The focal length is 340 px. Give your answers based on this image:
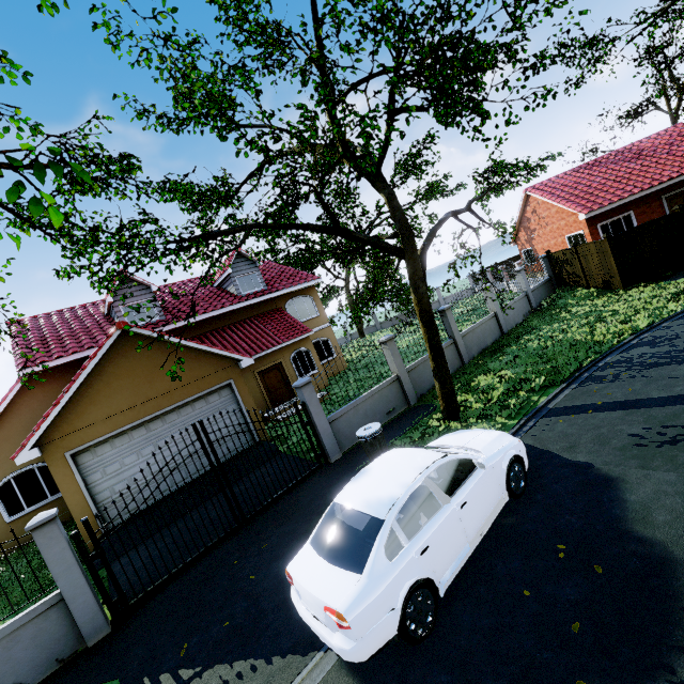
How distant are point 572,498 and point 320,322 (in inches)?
730

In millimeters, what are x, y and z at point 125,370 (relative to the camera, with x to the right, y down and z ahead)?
(-6862, 898, 10844)

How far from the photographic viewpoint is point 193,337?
17.9 m

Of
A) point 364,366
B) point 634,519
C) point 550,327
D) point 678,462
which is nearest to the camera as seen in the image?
point 634,519

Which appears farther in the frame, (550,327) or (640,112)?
(640,112)

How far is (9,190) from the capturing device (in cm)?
230

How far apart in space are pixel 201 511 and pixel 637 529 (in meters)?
9.72

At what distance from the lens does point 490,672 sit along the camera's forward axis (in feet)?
11.4

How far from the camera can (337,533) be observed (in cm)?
493

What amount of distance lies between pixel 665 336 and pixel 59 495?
21852mm

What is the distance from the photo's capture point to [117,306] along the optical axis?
16156 millimetres

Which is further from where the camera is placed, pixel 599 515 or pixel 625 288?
pixel 625 288

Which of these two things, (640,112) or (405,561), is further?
(640,112)

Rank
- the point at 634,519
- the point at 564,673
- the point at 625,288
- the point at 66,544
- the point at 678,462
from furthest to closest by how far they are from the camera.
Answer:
the point at 625,288 > the point at 66,544 > the point at 678,462 > the point at 634,519 > the point at 564,673

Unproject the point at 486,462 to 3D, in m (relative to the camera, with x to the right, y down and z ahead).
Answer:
(2.28, 1.90, 5.39)

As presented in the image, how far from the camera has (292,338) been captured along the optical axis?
18.5 metres

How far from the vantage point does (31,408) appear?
13852mm

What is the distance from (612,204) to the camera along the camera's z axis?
19312 millimetres

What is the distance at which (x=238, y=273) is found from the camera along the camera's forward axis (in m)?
20.0

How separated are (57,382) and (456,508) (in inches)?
659

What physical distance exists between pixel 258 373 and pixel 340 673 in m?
14.3

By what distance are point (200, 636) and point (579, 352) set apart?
38.9 ft

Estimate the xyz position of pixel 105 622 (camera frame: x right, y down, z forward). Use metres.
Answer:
(-4.34, 5.14, 6.27)
